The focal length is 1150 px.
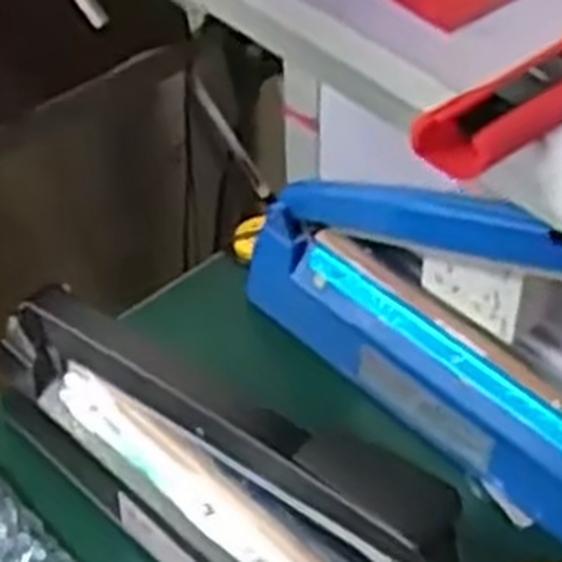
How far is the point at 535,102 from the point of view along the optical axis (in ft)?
1.347

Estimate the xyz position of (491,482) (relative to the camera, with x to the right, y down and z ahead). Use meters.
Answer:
(0.155, 0.148, 0.837)

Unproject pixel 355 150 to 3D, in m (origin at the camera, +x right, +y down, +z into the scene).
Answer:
(0.061, -0.106, 0.955)

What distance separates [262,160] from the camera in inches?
42.28

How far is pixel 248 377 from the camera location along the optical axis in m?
1.003

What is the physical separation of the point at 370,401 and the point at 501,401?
0.428 feet

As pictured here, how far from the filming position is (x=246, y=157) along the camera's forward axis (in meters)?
1.049

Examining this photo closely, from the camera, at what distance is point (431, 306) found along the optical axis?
0.850 m

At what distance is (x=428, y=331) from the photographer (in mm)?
841

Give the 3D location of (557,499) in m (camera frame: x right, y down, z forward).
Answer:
(0.193, 0.152, 0.794)

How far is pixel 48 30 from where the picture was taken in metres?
0.944

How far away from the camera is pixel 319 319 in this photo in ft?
2.961

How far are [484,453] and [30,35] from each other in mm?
487

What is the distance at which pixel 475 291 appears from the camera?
80.8 cm
